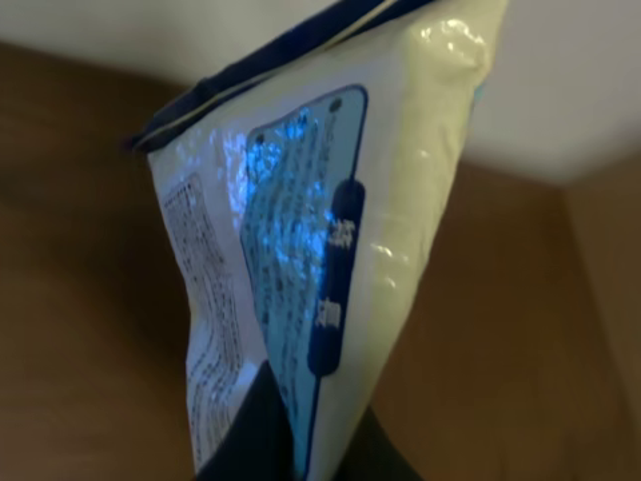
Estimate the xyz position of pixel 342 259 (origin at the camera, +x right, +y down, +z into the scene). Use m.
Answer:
(0.003, 0.003, 0.066)

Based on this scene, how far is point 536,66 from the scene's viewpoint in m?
0.407

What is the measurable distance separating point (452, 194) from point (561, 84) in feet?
0.490

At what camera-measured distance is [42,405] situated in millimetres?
230

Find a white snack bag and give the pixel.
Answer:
[303, 227]

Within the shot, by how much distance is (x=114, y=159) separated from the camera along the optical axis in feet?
0.971

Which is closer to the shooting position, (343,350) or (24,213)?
(343,350)

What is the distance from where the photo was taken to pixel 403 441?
0.358m

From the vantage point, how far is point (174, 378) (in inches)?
10.79

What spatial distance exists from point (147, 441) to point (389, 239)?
0.824 ft

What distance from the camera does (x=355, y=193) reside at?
0.068m

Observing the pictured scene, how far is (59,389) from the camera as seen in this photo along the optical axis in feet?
0.779

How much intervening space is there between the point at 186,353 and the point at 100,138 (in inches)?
6.33

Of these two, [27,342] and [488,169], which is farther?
[488,169]

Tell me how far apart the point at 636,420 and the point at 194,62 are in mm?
655

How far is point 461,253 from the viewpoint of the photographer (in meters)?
0.477

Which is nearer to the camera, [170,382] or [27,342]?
[27,342]

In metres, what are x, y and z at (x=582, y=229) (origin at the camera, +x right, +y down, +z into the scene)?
(0.378, -0.016, 0.641)
